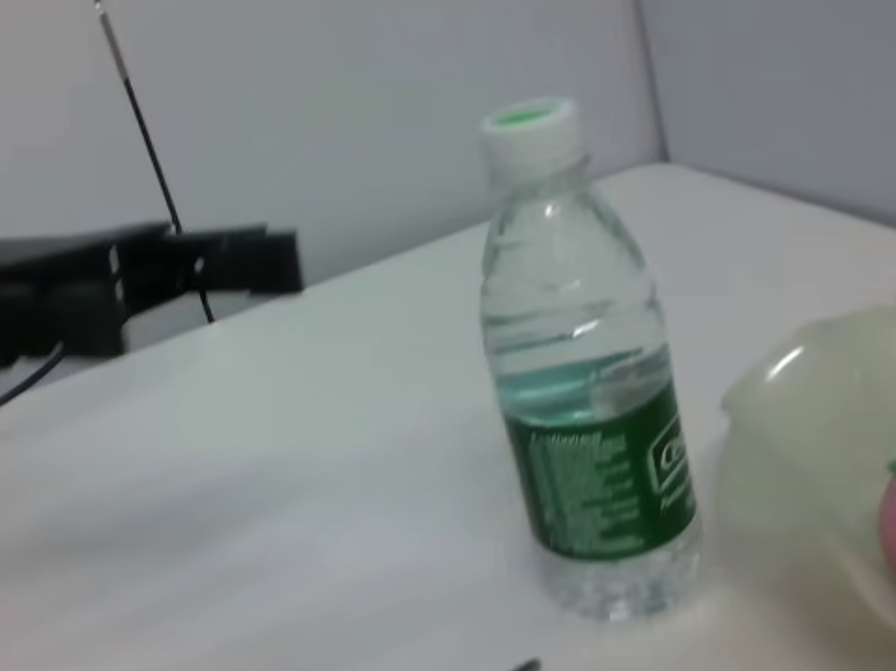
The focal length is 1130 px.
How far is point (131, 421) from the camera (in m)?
0.664
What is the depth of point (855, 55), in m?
0.629
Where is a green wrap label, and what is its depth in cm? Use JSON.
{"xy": [606, 473], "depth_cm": 37.0}
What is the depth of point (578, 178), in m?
0.356
